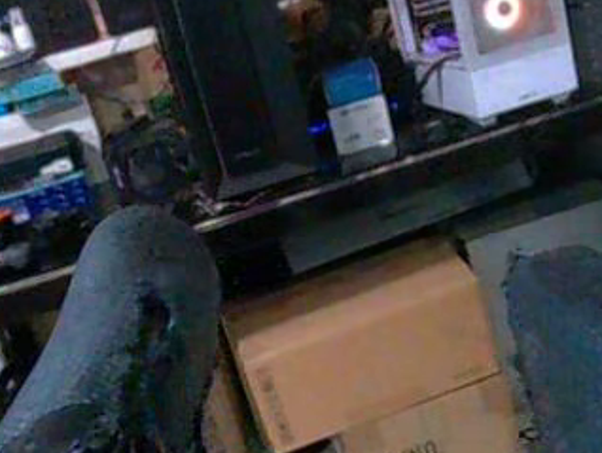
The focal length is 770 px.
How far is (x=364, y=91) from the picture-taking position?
4.463ft

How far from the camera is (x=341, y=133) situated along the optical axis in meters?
1.377

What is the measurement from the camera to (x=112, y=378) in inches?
2.69

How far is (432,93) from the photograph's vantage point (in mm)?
1453

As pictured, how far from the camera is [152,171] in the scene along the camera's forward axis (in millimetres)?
1412

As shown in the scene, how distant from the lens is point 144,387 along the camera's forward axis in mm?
68
